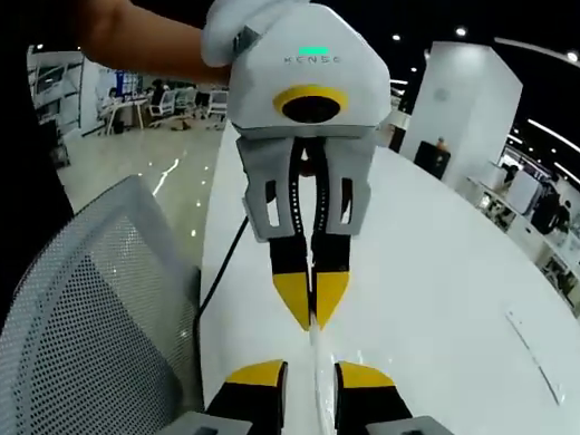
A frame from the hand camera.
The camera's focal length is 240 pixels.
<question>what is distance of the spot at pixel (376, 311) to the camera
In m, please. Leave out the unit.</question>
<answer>0.30</answer>
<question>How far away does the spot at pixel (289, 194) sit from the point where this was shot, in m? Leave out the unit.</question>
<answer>0.14</answer>
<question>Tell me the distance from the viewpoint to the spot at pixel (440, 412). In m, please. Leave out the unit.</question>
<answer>0.16</answer>
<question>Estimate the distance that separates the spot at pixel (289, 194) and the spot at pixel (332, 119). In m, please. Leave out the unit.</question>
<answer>0.05</answer>
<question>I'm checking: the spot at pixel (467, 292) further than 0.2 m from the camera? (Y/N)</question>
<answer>Y</answer>
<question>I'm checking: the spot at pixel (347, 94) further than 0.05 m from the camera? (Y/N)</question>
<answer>Y</answer>
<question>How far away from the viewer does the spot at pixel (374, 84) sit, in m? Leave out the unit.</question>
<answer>0.08</answer>
